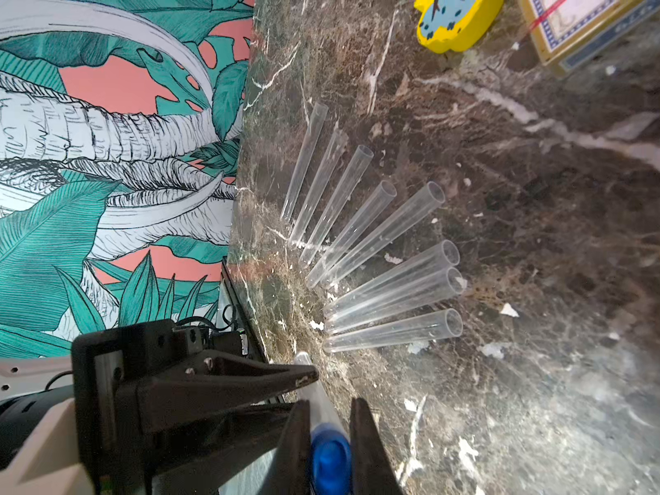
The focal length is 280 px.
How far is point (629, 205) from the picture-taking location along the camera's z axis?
0.355ft

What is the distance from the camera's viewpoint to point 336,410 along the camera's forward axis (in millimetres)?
270

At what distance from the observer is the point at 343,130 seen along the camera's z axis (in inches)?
10.92

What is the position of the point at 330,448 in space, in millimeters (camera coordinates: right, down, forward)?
(0, 55, 81)

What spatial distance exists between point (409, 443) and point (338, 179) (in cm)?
21.7

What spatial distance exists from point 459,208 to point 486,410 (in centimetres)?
10.5

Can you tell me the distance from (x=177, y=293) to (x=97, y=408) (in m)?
0.69

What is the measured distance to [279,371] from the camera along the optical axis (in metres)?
0.16

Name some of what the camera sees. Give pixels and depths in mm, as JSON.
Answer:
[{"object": "blue stopper", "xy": [329, 458], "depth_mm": 80}]

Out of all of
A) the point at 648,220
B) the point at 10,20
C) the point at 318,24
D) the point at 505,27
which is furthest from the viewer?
the point at 10,20

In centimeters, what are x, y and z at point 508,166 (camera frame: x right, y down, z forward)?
(9.3, -3.9, 14.7)

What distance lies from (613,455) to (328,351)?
0.21 meters

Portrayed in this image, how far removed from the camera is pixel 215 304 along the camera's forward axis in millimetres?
796

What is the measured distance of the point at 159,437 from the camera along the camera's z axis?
0.407 ft

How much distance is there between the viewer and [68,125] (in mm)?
527

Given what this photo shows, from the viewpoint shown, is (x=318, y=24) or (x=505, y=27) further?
(x=318, y=24)

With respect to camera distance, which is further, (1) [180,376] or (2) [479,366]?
(2) [479,366]

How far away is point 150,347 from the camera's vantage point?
14.2cm
